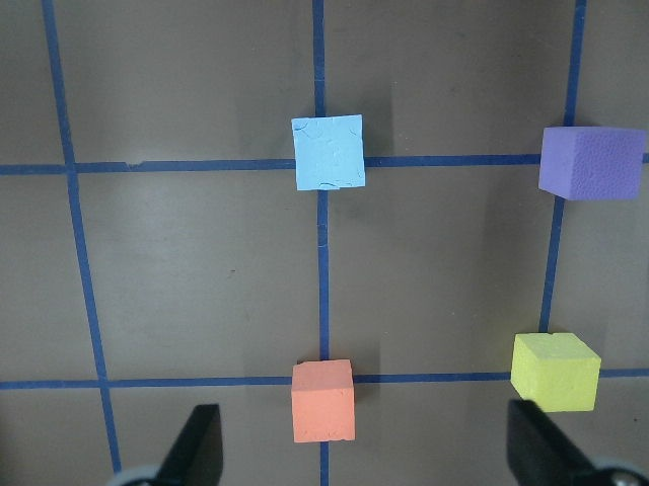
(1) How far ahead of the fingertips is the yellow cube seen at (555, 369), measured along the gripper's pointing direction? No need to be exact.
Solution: 29 cm.
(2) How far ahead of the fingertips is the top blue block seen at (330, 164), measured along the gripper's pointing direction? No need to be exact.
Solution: 25 cm.
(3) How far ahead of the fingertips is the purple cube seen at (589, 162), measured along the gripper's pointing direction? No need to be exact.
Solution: 25 cm.
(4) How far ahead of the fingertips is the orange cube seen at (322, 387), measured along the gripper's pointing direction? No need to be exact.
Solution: 29 cm.
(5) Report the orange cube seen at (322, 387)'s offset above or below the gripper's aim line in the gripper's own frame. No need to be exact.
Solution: Down by 12 cm.
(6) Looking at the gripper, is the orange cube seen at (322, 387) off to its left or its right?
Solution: Left.
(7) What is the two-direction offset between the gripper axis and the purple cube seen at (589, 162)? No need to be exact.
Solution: Right by 21 cm; up by 10 cm.
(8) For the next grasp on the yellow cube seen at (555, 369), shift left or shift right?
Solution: Right.
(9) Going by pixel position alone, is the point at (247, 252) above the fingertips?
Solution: Yes.
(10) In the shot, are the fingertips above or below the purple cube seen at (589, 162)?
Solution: Below.
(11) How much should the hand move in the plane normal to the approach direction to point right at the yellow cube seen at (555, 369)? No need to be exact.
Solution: Right by 21 cm; down by 10 cm.
